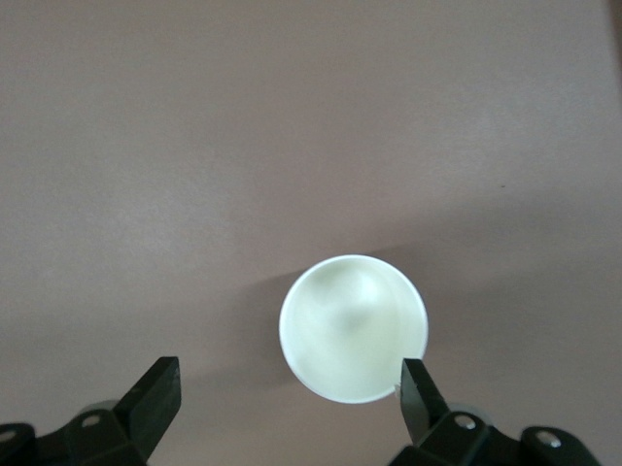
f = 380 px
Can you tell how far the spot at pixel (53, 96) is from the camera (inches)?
10.6

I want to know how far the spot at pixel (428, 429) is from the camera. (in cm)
11.4

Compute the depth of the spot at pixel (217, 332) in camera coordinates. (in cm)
27.3

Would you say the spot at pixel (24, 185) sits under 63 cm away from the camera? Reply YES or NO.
YES

